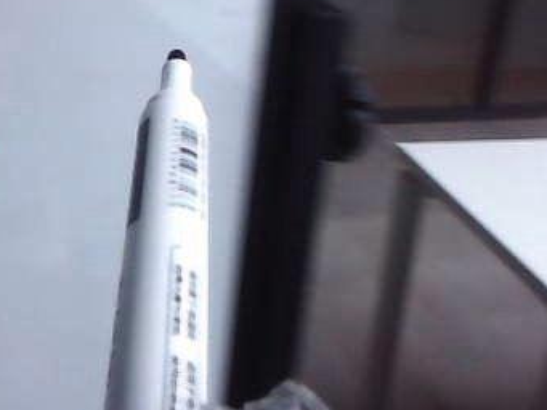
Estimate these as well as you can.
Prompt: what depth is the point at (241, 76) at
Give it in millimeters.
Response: Roughly 339mm.

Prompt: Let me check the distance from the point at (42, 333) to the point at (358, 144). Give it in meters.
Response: The distance is about 0.183m.

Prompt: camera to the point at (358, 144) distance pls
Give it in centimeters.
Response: It's about 35.7cm away.

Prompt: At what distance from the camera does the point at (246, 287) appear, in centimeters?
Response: Roughly 39.2cm.

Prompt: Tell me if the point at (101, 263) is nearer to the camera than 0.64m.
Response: Yep

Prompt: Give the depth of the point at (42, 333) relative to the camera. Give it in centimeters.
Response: It's about 36.4cm away.

